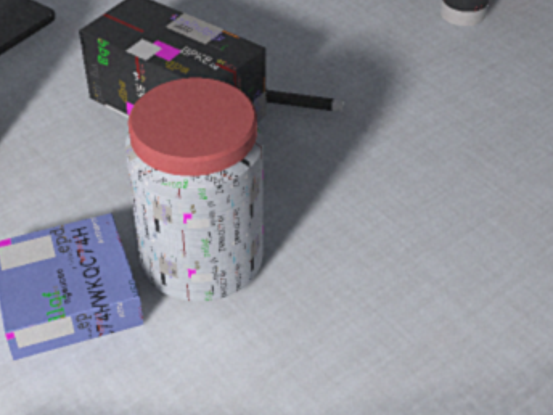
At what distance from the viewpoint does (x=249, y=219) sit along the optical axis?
1.912ft

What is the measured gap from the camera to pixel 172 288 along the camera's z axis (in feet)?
1.997

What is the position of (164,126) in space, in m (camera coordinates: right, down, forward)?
(-0.067, -0.048, 0.546)

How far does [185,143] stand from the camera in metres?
0.536

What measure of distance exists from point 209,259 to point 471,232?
201 millimetres

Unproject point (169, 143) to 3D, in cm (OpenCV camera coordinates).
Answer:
(-6.2, -3.7, 53.5)

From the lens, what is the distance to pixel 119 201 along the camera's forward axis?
685 mm

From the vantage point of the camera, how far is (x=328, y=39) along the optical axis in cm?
83.1

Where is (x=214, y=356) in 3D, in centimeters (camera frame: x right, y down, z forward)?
(-3.9, 9.4, 59.0)

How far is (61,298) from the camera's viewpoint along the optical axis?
58.3 cm

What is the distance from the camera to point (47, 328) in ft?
1.886

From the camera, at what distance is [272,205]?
2.245ft

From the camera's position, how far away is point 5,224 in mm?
667
